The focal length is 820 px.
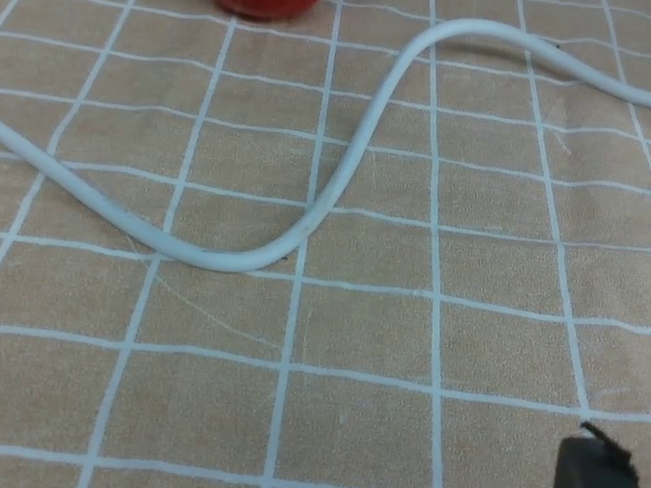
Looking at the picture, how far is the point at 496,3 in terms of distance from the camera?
17.03 inches

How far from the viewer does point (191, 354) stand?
0.754 feet

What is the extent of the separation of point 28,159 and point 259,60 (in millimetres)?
112

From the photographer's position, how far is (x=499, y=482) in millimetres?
220

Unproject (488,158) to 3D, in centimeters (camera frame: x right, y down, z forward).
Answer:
(6.5, -3.4, 33.0)

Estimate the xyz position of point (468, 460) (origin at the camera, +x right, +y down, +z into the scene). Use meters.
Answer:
(0.039, 0.060, 0.224)

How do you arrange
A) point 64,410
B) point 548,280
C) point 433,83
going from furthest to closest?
point 433,83 > point 548,280 > point 64,410

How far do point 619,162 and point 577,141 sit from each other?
0.020 m

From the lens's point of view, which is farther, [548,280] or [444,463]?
[548,280]

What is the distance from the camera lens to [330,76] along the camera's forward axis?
34.7 centimetres

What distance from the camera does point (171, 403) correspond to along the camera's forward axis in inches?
8.55

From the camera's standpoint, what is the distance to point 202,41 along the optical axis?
0.346m

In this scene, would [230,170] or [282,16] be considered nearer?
[230,170]

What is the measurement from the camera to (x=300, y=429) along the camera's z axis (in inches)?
8.64

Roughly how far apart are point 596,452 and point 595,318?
178 millimetres

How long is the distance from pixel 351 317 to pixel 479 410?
4.8 cm

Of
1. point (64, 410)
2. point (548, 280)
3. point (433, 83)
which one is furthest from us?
point (433, 83)

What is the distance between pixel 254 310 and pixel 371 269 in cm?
4.5

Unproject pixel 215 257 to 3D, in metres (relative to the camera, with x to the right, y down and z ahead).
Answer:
(-0.034, 0.004, 0.256)

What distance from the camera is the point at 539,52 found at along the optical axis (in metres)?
0.389

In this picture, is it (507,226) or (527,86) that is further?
(527,86)

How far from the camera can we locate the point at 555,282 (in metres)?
0.285

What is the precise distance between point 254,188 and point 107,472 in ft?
0.388
